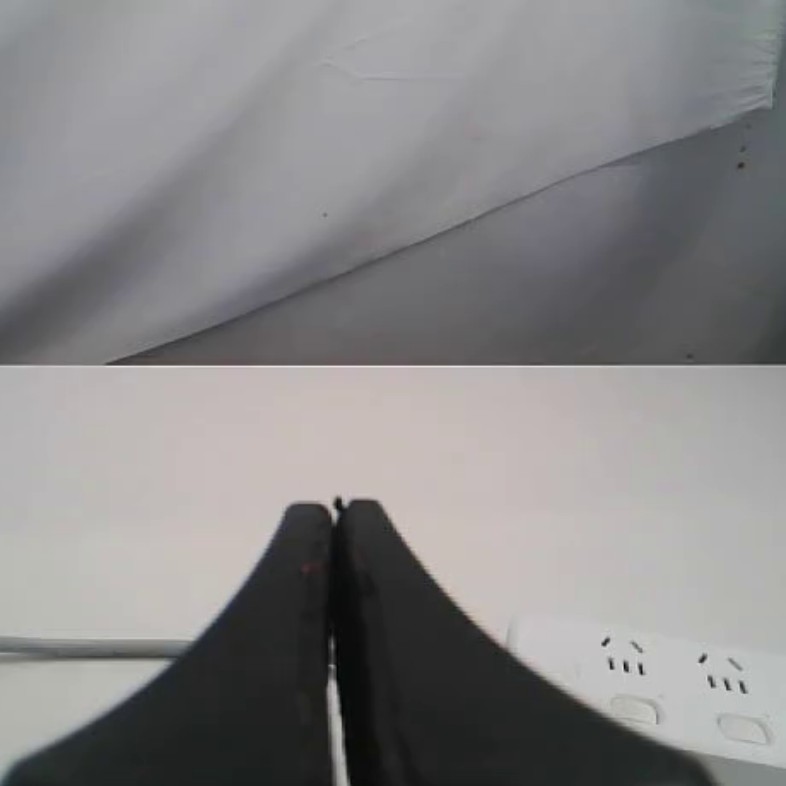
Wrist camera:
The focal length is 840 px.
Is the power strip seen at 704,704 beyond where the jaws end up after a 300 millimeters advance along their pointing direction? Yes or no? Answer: No.
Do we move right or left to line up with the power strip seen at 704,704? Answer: Right, I think.
